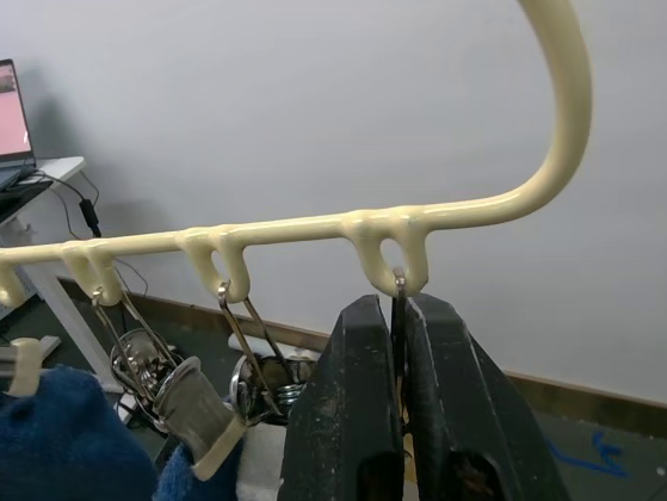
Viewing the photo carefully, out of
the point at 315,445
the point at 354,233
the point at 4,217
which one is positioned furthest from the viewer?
the point at 4,217

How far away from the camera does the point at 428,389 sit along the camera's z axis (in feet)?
0.226

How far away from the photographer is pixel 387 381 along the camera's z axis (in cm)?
6.8

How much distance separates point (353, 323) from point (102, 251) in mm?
84

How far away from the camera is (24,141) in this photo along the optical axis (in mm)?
1044

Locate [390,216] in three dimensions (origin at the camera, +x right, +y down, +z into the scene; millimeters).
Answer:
(12, -7, 99)

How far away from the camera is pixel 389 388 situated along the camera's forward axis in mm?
67

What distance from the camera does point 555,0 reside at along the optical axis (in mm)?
64

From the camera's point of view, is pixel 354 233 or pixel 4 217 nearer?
pixel 354 233

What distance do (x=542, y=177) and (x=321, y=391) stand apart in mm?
57

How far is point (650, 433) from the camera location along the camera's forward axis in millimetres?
937

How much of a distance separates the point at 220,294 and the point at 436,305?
0.227ft

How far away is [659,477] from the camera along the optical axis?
34.53 inches

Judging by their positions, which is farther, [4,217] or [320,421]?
[4,217]

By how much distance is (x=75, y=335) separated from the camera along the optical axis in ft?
3.619

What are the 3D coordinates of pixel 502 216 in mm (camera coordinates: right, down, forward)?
(35, -7, 94)

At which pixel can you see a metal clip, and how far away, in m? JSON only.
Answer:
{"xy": [400, 283], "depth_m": 0.103}
